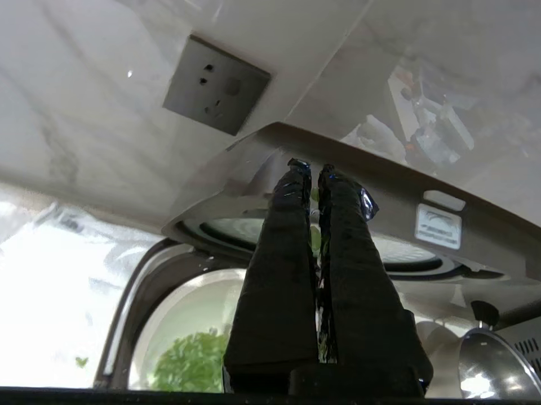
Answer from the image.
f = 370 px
> Please tell me the depth of the spot at 133,58 as seen from the camera. Answer in centimeters. Number only.
36.2
> The spot at 156,90 — depth in centimeters? Number only.
38.7
> closest to cam between the spot at 62,131 and the spot at 98,61?
spot at 98,61
> what is distance of the spot at 3,104 to the camera
Answer in centimeters. Number only.
42.1
